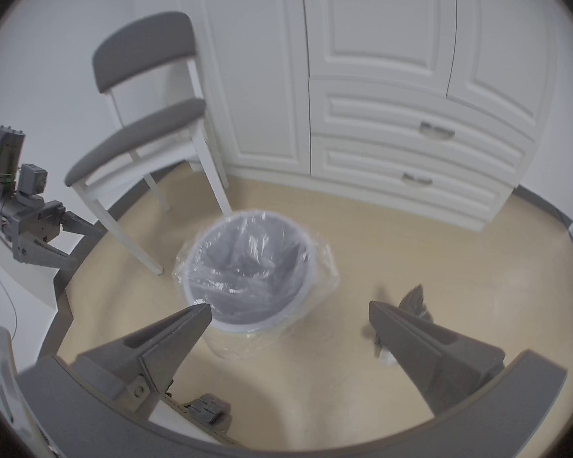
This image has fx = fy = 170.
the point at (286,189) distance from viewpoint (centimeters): 78.1
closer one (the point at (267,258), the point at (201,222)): point at (267,258)
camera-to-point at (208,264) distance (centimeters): 32.0
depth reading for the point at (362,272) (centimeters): 49.7
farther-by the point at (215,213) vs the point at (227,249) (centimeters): 37.1
